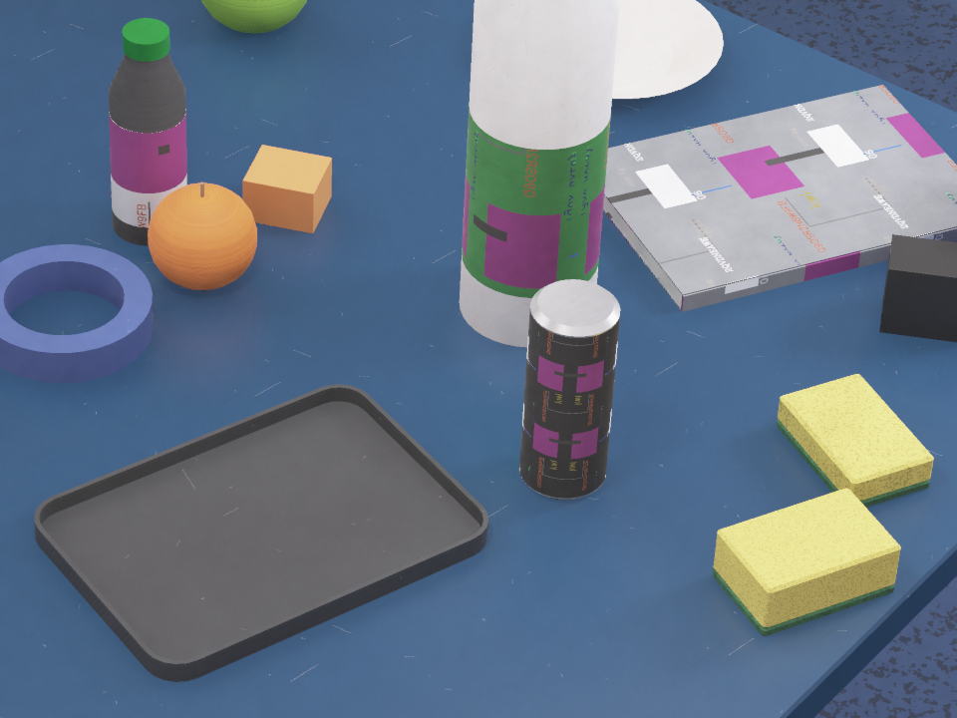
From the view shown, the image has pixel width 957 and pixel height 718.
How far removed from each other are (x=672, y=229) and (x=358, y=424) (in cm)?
28.2

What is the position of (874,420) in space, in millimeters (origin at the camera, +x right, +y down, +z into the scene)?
(243, 38, 2132)

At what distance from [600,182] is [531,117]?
84mm

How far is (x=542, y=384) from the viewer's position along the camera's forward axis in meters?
2.046

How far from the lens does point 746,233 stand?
2.294 m

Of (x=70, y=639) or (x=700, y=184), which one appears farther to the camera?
(x=700, y=184)

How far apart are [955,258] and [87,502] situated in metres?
0.577

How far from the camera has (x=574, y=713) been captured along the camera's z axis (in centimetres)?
196.0

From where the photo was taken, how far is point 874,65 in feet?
11.658

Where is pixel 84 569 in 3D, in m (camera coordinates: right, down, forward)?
(-0.231, 0.123, 2.030)

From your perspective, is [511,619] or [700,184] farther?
[700,184]

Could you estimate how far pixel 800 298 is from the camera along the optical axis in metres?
2.265

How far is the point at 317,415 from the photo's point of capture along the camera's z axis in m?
2.148

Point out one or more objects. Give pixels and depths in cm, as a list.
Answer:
- can (568, 388): 204.0 cm
- book (780, 195): 232.9 cm

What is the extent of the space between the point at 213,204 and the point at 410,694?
0.399 m

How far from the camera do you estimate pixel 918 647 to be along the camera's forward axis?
2886mm

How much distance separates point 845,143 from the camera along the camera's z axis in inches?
93.69

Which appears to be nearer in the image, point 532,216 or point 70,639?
point 70,639
